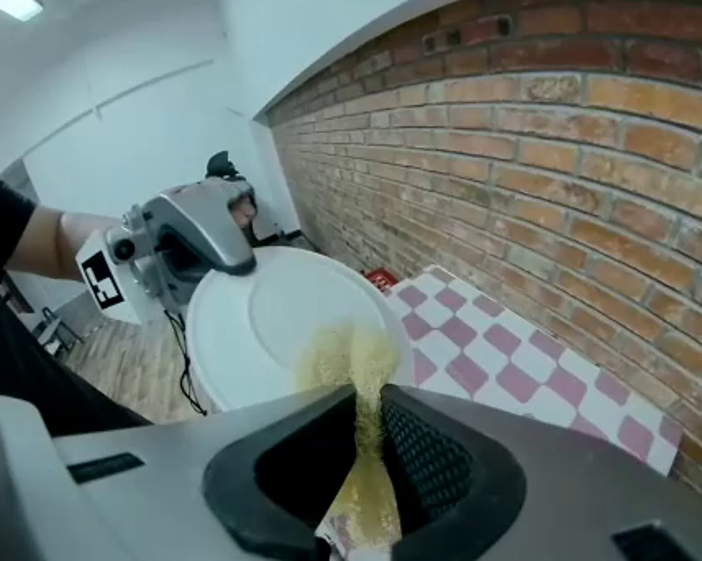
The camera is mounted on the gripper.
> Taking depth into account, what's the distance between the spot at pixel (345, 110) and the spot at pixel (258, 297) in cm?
approximately 100.9 cm
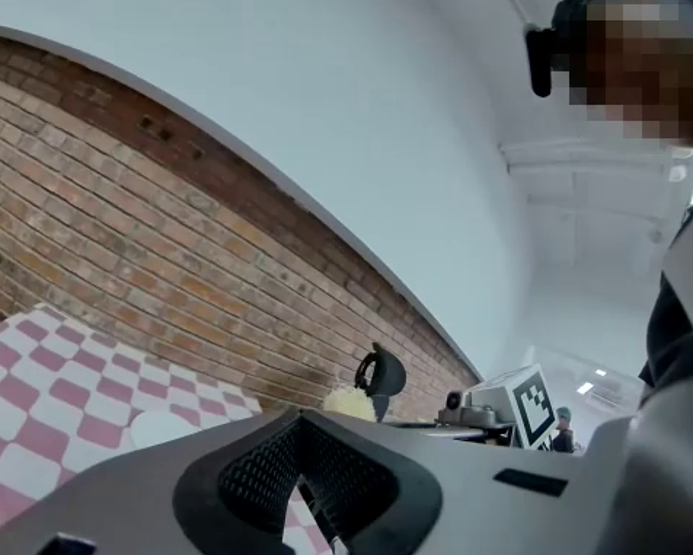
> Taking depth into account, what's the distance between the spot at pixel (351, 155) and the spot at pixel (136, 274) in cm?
approximately 76.3 cm
